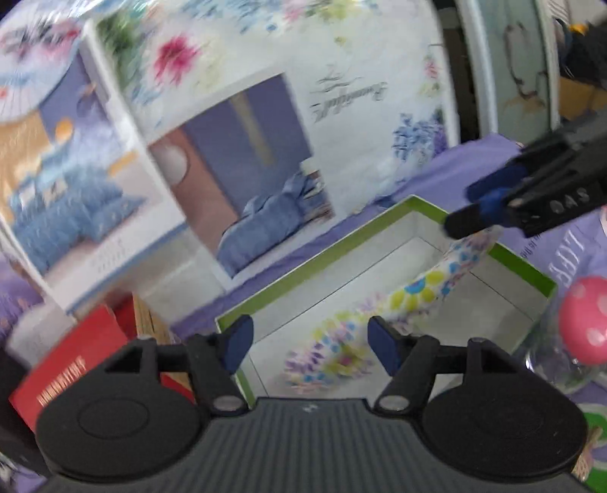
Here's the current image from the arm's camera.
- Say how far the spot at pixel 527,308 is from the spot at pixel 282,200. Use centimetres. A rough figure will do.
- 31 cm
- Please tell me the depth of the spot at pixel 109,88 as seen from the camera. Use centimetres. A rough figure will do.
- 20 cm
- Tell me the distance between the camera and the spot at pixel 466,31. Use centimetres. A rough figure will do.
- 41 cm
- What is the depth value of the spot at pixel 313,132? Use centimetres. A rough figure will do.
- 31 cm
